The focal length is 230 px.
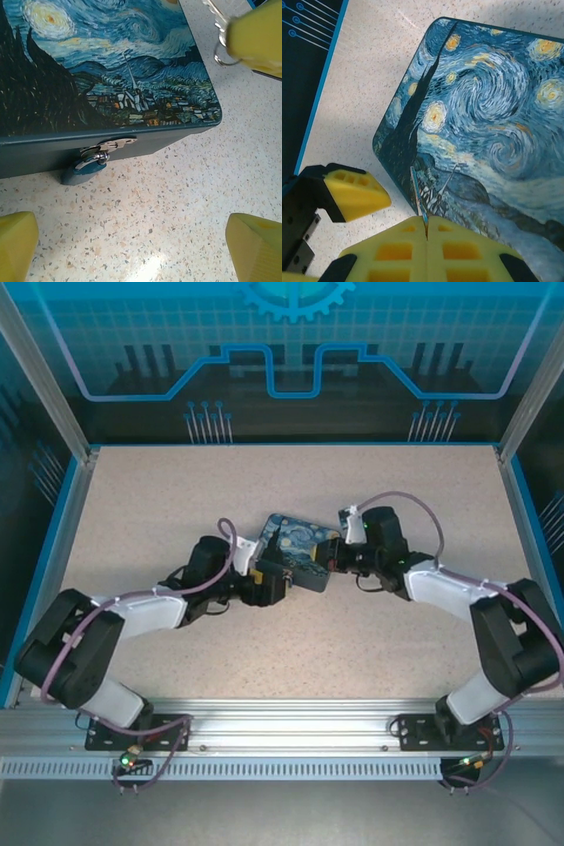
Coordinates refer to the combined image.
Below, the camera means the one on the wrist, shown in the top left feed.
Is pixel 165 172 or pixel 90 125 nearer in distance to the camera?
pixel 90 125

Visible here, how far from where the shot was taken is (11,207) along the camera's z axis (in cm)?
13.4

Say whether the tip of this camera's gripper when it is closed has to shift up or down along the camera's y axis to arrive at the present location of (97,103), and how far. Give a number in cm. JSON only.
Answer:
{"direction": "up", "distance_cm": 5.1}

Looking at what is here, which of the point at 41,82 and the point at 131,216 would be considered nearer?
the point at 41,82

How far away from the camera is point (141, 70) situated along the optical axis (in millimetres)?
130

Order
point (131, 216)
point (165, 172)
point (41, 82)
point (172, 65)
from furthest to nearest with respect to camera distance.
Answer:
point (165, 172) > point (131, 216) > point (172, 65) > point (41, 82)

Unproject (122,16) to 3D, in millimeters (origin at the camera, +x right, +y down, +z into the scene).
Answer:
(-11, -76, 138)

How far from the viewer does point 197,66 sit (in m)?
0.166

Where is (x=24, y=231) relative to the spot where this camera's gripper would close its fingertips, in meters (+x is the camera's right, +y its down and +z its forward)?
(-0.039, -0.001, -0.012)

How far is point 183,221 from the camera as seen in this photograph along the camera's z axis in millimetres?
208

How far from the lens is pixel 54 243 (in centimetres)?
14.2

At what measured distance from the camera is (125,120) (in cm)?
11.2

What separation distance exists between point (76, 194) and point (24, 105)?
0.298 feet

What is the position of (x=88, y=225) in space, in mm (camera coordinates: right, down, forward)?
(-37, 59, 158)

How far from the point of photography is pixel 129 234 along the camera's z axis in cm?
17.3

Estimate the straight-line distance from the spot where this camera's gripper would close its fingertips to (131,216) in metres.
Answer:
0.090

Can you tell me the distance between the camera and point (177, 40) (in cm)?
16.3

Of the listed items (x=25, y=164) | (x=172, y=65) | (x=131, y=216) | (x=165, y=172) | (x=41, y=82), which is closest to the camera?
(x=41, y=82)

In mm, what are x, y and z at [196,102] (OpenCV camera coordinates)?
(36, -25, 151)

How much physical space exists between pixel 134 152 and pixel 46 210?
0.075m

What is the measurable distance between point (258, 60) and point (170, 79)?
0.164 feet

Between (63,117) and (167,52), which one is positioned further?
(167,52)

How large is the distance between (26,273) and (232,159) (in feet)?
0.832

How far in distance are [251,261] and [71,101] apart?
3.58 inches

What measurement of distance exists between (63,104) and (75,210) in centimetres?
8.9

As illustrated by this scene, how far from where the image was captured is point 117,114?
11.0cm

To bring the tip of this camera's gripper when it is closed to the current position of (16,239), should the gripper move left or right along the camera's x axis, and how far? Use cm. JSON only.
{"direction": "left", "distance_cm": 3.9}
